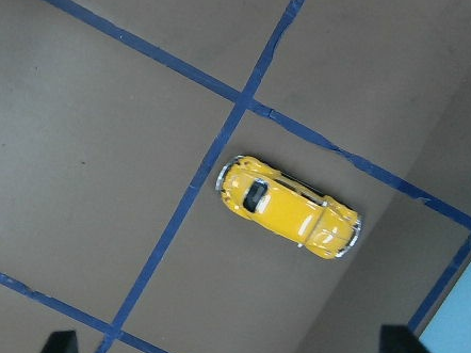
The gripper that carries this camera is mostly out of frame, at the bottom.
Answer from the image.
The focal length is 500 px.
Measure how far the yellow beetle car sits above or below the gripper's centerline in the wrist view.
0.3 cm up
Which way is the yellow beetle car from the fingertips, left or right, and how far?
4.7 cm right
